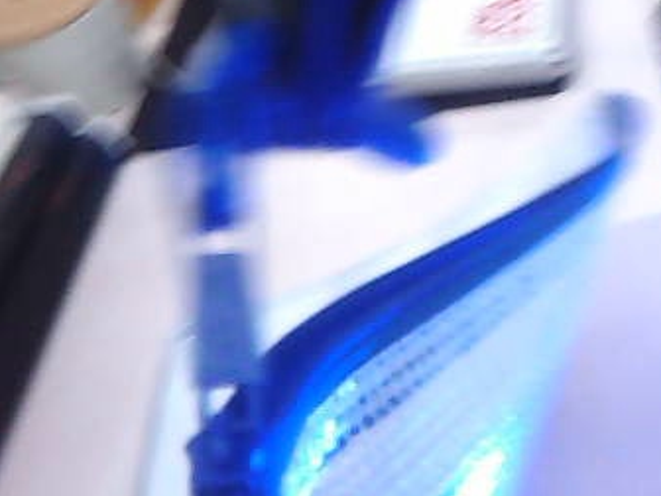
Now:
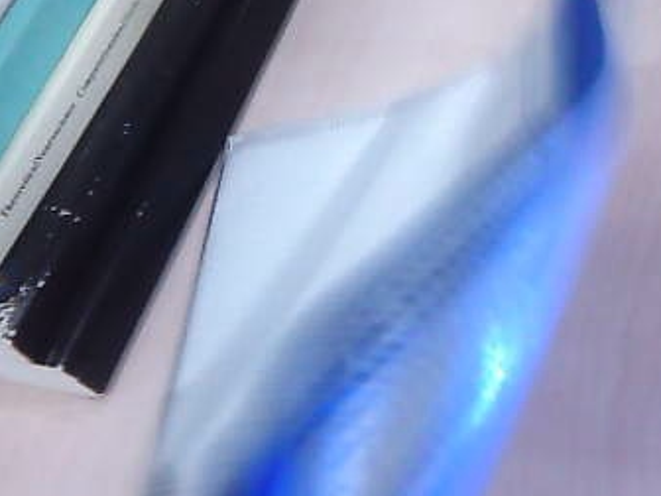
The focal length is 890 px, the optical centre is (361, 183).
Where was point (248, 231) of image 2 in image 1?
[58, 472]
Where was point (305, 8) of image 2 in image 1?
[107, 238]
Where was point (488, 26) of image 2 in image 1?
[280, 238]
